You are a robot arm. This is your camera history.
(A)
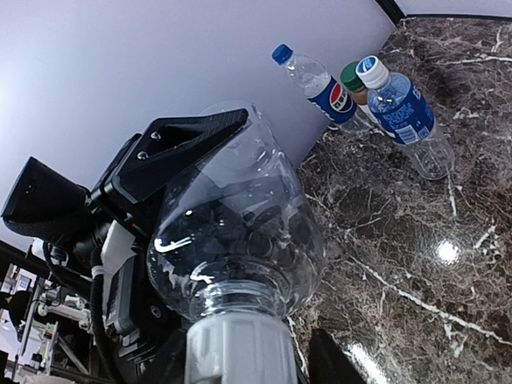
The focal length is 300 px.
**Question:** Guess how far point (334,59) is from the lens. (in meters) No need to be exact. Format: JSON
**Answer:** {"result_m": 0.64}

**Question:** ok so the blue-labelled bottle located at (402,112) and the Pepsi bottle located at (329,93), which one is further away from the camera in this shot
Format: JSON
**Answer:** {"result": "Pepsi bottle"}

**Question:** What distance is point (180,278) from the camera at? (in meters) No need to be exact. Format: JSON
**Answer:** {"result_m": 0.10}

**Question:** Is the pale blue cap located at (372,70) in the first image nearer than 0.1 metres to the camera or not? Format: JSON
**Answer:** {"result": false}

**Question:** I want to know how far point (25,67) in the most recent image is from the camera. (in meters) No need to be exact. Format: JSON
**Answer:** {"result_m": 0.42}

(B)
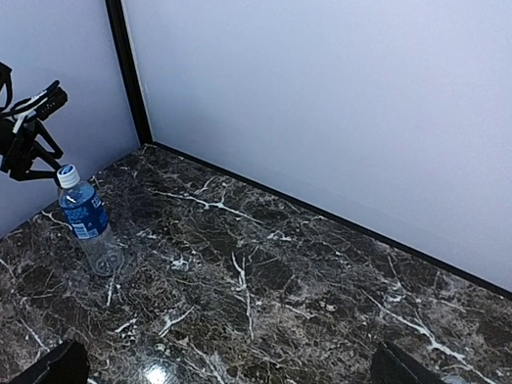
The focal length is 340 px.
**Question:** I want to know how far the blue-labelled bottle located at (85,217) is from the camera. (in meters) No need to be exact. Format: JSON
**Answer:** {"result_m": 0.46}

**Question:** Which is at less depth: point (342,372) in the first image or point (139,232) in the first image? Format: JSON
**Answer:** {"result": "point (342,372) in the first image"}

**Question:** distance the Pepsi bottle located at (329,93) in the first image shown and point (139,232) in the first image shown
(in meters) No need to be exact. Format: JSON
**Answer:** {"result_m": 0.39}

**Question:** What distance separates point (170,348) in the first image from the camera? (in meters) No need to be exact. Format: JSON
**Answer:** {"result_m": 0.08}

